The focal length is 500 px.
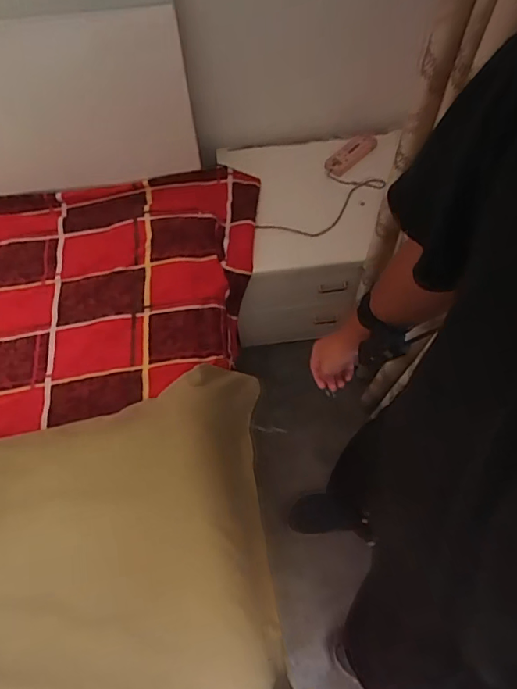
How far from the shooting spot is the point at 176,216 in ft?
3.69

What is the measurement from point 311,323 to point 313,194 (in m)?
0.34

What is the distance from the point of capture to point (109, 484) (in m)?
0.78

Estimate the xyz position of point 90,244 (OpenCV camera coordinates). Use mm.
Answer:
(-379, -226, 1123)

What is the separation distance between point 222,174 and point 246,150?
12.4 cm

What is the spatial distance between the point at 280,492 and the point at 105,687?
0.74 metres

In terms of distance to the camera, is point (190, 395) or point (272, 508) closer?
point (190, 395)

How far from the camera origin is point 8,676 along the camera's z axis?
686 millimetres

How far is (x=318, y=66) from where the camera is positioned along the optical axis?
110.8 cm

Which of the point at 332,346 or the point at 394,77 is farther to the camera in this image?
the point at 394,77

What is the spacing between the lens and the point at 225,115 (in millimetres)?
1130

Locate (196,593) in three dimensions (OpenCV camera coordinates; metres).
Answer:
(-0.094, 0.377, 0.755)

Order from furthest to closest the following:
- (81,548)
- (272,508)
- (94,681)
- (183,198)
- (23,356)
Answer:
(272,508), (183,198), (23,356), (81,548), (94,681)

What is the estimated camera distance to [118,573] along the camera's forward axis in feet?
2.43

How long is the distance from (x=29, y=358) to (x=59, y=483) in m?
0.36

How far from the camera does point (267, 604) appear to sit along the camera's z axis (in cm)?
86.4

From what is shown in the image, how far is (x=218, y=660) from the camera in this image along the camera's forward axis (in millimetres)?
706

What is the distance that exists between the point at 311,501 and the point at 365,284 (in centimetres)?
57.7

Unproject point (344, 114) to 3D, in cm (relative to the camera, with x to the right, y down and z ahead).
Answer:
(21.2, -56.6, 122.8)

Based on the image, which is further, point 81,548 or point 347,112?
point 347,112

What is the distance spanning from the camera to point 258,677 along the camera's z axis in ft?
2.38

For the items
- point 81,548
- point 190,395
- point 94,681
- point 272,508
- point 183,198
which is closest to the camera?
point 94,681

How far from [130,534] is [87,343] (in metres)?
0.44
